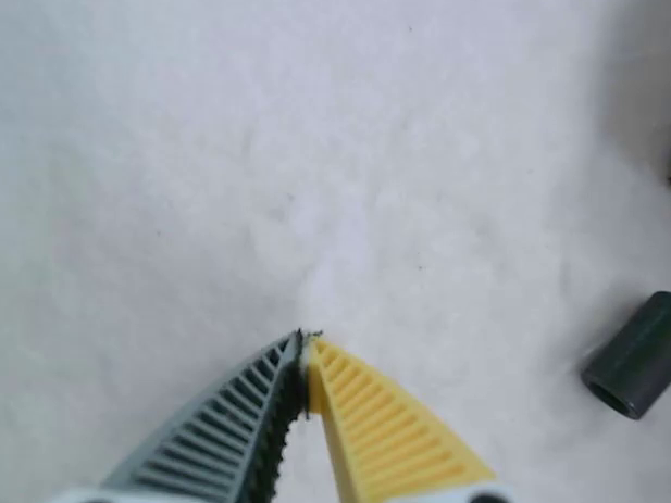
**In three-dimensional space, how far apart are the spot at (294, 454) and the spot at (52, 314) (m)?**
0.081 m

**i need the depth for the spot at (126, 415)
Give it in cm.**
14.0 cm

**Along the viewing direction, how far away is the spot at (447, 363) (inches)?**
5.8 in

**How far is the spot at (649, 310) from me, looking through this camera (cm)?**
14.4 cm

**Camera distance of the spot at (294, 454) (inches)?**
5.5 in

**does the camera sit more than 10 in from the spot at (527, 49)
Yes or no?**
no

